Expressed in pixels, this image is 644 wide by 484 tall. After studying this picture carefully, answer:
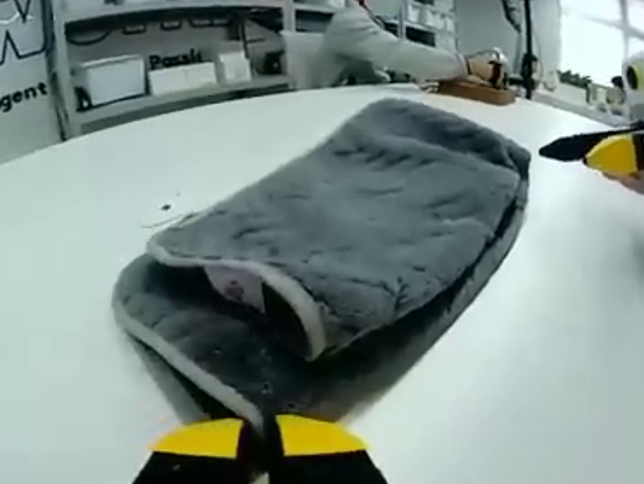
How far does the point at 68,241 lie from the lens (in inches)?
9.79

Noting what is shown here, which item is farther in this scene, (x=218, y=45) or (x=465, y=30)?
(x=465, y=30)

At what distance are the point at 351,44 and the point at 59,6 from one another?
1.377m

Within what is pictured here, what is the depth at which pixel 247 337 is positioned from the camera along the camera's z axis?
0.137 metres

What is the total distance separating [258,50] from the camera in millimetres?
2771

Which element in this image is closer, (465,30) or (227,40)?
(227,40)

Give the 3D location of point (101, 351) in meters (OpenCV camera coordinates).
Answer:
(-0.108, 0.055, 0.150)

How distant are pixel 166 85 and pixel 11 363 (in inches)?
86.76

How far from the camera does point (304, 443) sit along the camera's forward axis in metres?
0.089

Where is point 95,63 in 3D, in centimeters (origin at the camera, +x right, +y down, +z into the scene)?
(-121.7, -104.0, 158.3)

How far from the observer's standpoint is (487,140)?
32.4 centimetres

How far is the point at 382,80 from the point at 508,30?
4871 millimetres

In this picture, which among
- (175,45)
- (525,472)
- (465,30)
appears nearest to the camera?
(525,472)

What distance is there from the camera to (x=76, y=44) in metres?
1.712

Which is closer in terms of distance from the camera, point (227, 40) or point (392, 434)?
point (392, 434)

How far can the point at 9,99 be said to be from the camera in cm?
150.4

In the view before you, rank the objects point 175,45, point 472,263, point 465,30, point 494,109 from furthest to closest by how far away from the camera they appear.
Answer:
1. point 465,30
2. point 175,45
3. point 494,109
4. point 472,263

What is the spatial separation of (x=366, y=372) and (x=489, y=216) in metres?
0.157

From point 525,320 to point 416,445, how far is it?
0.104m

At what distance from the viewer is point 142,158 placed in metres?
0.462

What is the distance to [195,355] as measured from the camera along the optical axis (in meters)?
0.129

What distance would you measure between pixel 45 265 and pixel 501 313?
12.24 inches

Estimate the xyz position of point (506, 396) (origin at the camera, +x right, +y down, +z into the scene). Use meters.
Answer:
(0.085, 0.066, 0.137)
